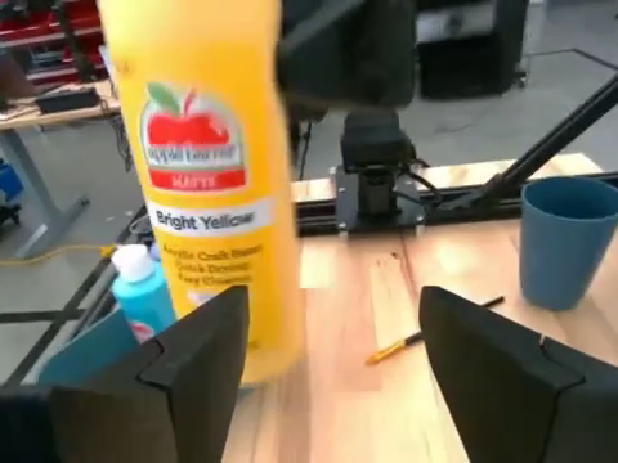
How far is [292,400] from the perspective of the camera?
15.50 inches

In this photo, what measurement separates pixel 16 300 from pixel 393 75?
8.036 ft

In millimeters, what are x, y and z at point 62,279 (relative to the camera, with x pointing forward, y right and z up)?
(2148, -1299, -255)

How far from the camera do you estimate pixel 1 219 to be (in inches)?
104.71

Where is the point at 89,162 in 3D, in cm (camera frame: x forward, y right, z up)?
(351.0, -188.0, 58.9)

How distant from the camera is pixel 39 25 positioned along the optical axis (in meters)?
3.979

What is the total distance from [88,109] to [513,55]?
2059 mm

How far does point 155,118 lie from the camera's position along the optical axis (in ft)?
0.395

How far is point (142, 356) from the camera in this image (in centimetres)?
6.8

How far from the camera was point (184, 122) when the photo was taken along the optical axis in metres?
0.120

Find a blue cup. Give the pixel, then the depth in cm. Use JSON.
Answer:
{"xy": [574, 238], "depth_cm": 37.6}

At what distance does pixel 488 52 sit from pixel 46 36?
5.030 metres

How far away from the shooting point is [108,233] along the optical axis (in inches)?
98.64

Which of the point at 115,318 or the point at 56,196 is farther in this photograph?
the point at 56,196

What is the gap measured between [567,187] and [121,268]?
43.0 centimetres

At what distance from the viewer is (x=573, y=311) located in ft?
1.433

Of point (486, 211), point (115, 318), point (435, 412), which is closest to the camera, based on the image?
point (435, 412)

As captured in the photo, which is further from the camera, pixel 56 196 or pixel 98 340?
pixel 56 196
